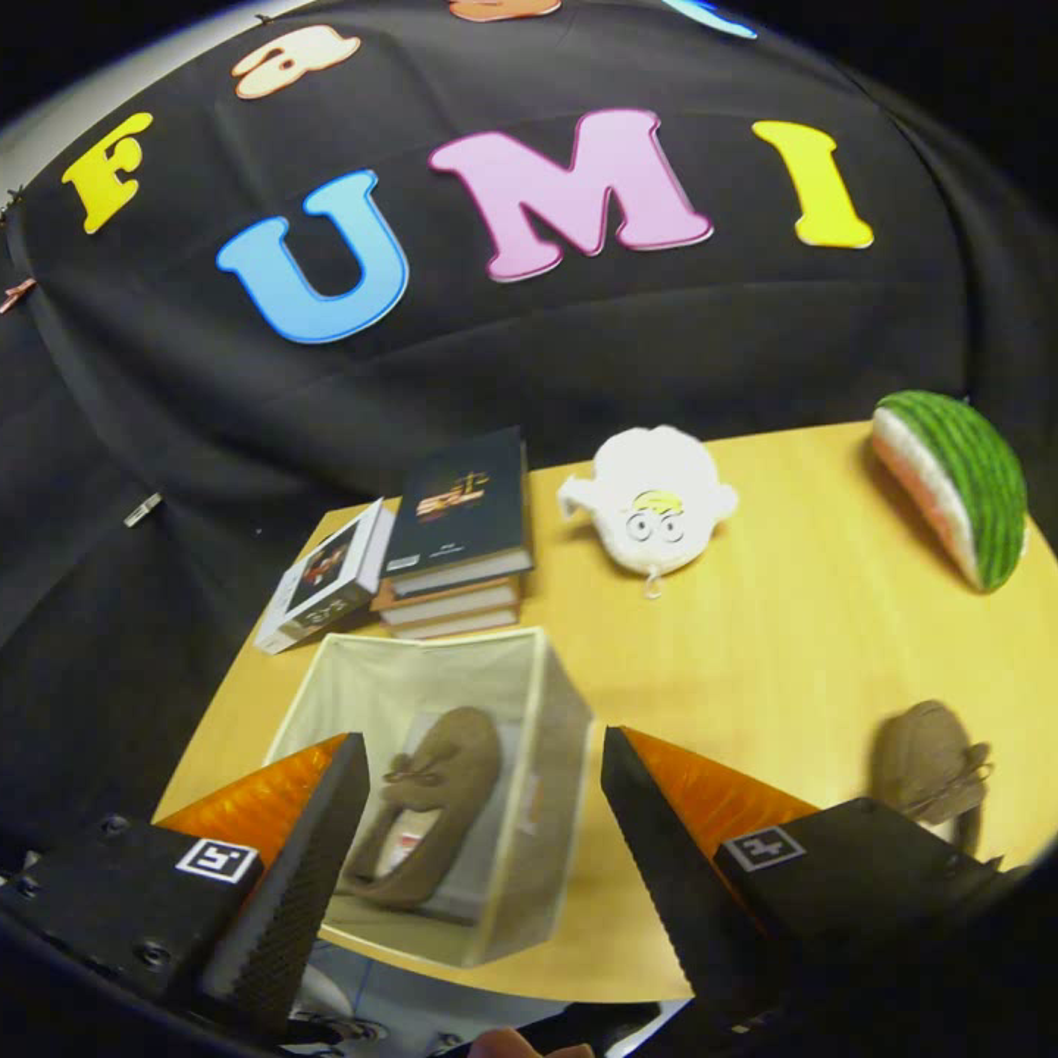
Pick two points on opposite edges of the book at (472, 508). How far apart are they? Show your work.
Physical size: about 16.1 cm
Edge pixels: (393, 527), (525, 497)
Apparent size = sqrt((525 - 393)^2 + (527 - 497)^2) = 135 px
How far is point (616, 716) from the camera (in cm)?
40.3
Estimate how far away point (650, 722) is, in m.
0.384
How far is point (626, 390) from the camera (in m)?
0.724
